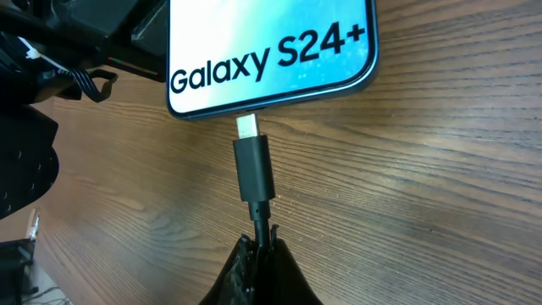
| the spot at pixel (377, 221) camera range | 24 centimetres. |
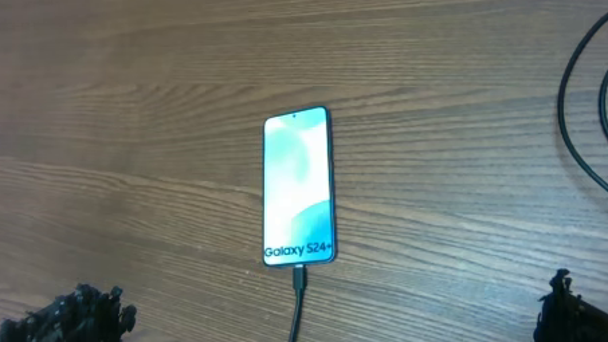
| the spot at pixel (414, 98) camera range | 42 centimetres. |
